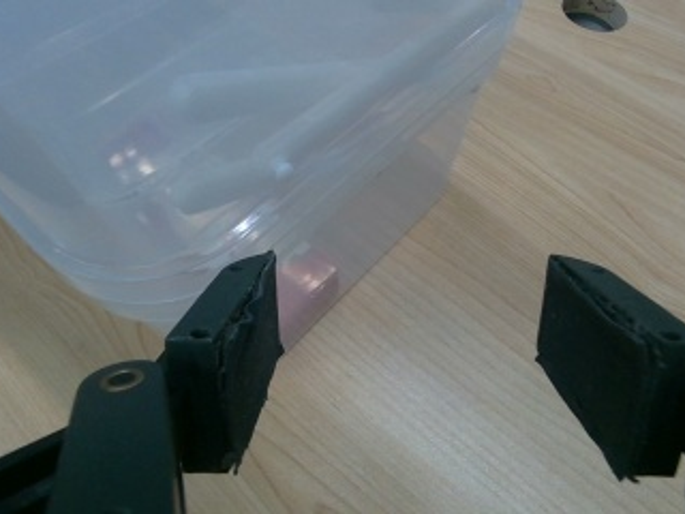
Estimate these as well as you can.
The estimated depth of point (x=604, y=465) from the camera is 8 inches.
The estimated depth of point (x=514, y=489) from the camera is 7 inches.
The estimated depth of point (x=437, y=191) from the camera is 10 inches.
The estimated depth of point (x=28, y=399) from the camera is 8 inches.
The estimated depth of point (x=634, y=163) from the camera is 11 inches.
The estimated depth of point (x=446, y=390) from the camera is 8 inches.
